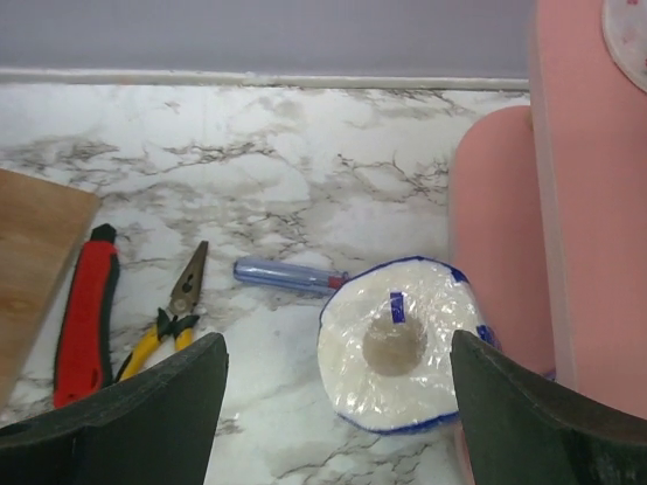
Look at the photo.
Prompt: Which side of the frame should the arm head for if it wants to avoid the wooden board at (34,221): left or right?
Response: right

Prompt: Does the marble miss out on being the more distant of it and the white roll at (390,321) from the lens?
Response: no

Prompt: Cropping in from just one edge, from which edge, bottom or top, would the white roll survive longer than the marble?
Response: top

